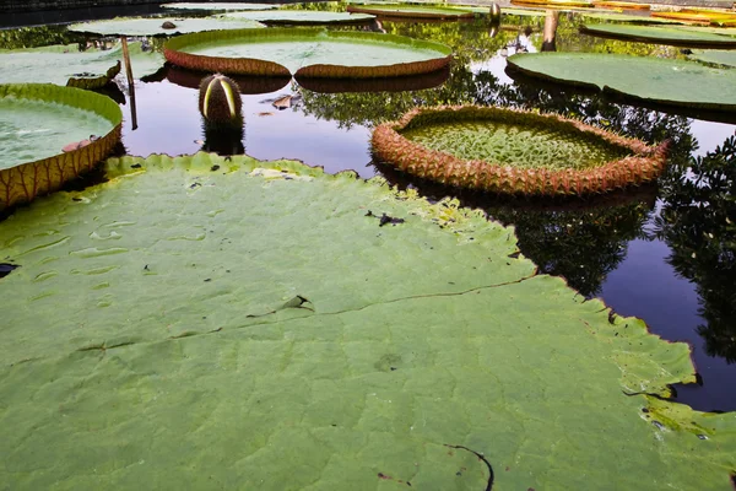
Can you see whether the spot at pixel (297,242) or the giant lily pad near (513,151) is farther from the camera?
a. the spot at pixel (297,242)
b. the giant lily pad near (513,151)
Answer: b.
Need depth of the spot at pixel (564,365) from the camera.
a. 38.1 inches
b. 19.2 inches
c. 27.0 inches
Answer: a.
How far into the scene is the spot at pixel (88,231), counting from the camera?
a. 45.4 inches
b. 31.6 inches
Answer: a.
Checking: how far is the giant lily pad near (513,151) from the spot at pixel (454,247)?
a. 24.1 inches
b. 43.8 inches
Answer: a.
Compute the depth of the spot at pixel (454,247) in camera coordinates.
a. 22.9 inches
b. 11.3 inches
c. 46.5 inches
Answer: c.
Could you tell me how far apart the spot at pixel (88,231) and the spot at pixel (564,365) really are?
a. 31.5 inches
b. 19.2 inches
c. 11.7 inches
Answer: a.
